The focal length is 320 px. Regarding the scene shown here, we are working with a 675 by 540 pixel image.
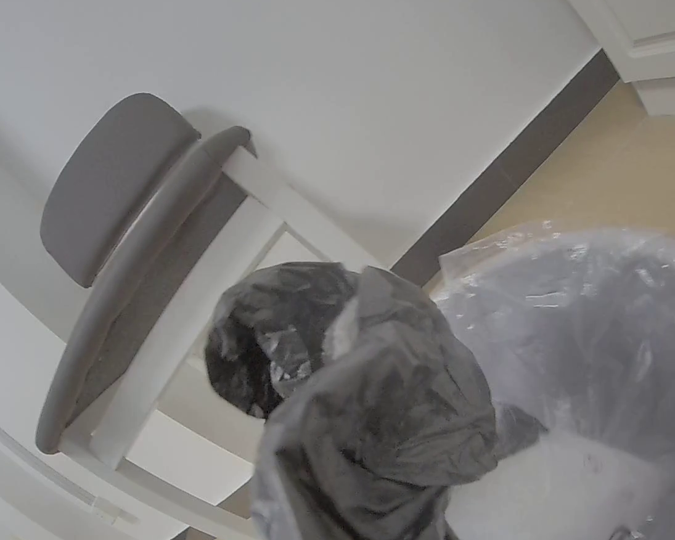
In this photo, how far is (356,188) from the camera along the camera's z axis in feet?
2.32

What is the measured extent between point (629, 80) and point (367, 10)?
532 mm

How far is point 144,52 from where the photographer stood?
596mm

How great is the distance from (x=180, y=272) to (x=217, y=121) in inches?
20.78

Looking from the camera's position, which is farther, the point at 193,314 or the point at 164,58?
the point at 164,58

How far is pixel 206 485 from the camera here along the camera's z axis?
0.64 metres

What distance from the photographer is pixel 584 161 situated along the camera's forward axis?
0.53 meters

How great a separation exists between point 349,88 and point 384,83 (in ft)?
0.24

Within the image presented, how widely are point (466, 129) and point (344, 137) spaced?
273 mm

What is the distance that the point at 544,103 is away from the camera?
62.3cm

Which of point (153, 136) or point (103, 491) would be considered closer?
point (153, 136)

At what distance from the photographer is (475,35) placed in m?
0.58

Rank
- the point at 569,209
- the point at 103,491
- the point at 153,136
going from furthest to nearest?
the point at 103,491
the point at 153,136
the point at 569,209

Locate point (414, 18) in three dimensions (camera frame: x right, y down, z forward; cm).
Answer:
(15.1, -54.1, 57.7)

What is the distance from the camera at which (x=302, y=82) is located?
63.0 cm

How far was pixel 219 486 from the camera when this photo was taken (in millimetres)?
640

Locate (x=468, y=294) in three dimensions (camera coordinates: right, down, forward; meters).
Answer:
(0.080, 0.014, 0.184)

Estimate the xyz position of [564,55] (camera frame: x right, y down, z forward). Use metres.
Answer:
(0.526, -0.534, 0.579)

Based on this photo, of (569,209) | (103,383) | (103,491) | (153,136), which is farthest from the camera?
(103,491)

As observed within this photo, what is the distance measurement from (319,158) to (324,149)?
0.076 feet

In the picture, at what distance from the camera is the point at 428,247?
73.9 centimetres

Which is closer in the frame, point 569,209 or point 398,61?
point 569,209

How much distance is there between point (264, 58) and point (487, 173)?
1.822ft
